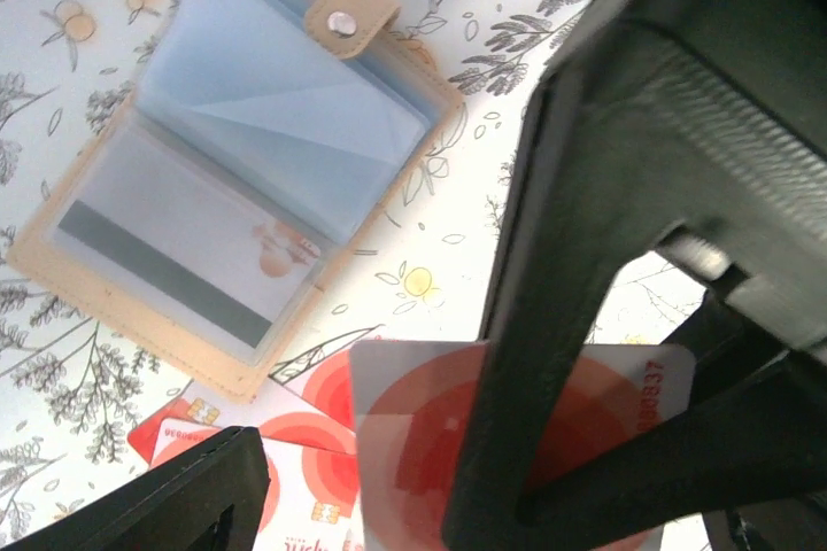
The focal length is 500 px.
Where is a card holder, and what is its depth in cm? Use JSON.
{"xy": [201, 220], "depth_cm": 19.5}
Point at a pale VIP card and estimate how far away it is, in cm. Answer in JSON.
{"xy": [415, 378], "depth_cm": 7.7}
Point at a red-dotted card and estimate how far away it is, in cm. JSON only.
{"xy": [290, 421], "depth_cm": 21.2}
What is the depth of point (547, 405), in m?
0.066
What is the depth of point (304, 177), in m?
0.191
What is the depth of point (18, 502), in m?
0.201
